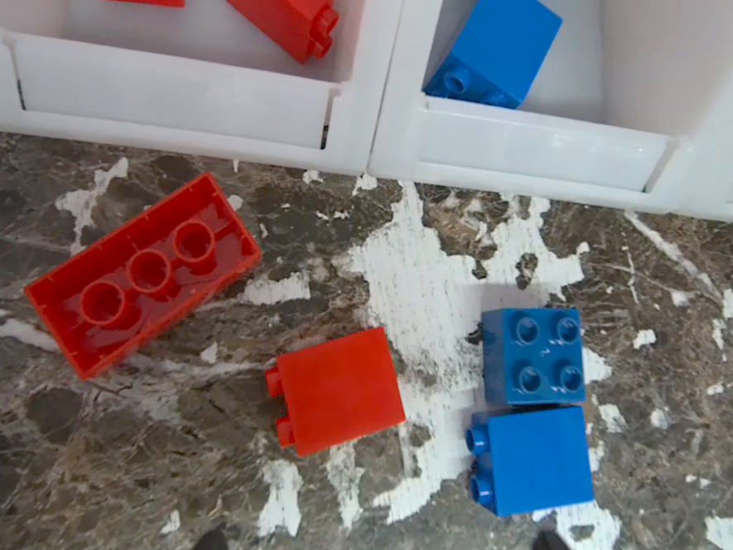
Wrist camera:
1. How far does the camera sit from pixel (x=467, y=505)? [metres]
0.211 metres
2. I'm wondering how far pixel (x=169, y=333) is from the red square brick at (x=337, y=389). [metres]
0.062 metres
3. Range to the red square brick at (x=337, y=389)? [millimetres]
191 millimetres
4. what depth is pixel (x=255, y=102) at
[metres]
0.172 metres
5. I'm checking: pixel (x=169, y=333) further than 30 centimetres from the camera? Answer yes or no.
no
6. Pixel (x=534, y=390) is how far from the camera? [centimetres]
19.8 centimetres
